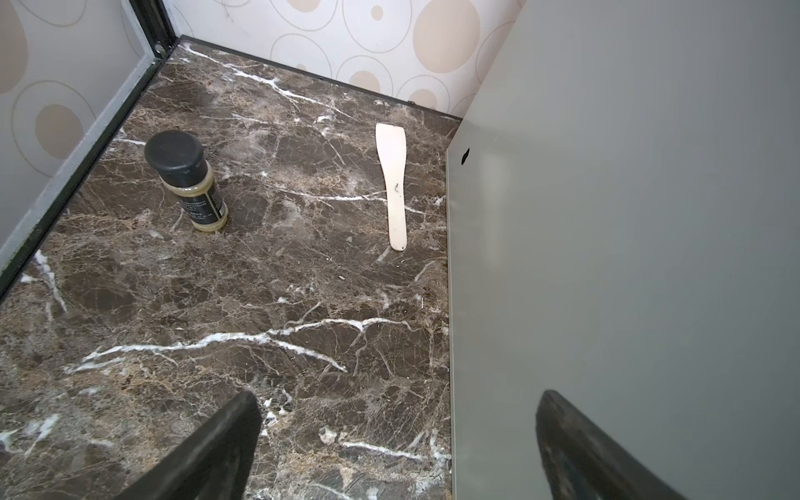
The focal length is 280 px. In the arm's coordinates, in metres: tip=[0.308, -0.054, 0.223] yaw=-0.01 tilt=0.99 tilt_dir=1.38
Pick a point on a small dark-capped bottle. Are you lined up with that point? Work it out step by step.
Small dark-capped bottle: pixel (173, 148)
Going straight down, the gripper lands at: (338, 414)
Offset right in the image ≈ -0.162 m
Offset up in the image ≈ 0.183 m
Image right, in the arm's axes = (cos(yaw), sin(yaw)) = (cos(-0.01), sin(-0.01)) = (1.000, -0.010)
Image up, in the arm's axes = (-sin(yaw), cos(yaw)) = (0.010, 1.000)
Move = offset right · image right + offset up · image up = -0.162 · (1.000, -0.010) + 0.183 · (0.010, 1.000) = (-0.160, 0.185) m
New position = tip + move = (0.308, -0.054) + (-0.160, 0.185) = (0.148, 0.131) m
Length of the move = √((-0.160)² + 0.185²) = 0.245 m
Lined up (within 0.02 m)? 0.245 ≥ 0.02, so no
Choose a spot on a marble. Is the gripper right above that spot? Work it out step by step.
Marble: pixel (154, 316)
Going straight down, the gripper lands at: (338, 414)
Offset right in the image ≈ -0.183 m
Offset up in the image ≈ 0.079 m
Image right, in the arm's axes = (cos(yaw), sin(yaw)) = (cos(-0.01), sin(-0.01)) = (1.000, -0.010)
Image up, in the arm's axes = (-sin(yaw), cos(yaw)) = (0.010, 1.000)
Move = offset right · image right + offset up · image up = -0.183 · (1.000, -0.010) + 0.079 · (0.010, 1.000) = (-0.182, 0.081) m
New position = tip + move = (0.308, -0.054) + (-0.182, 0.081) = (0.126, 0.027) m
Length of the move = √((-0.182)² + 0.081²) = 0.199 m
Lined up (within 0.02 m)? 0.199 ≥ 0.02, so no
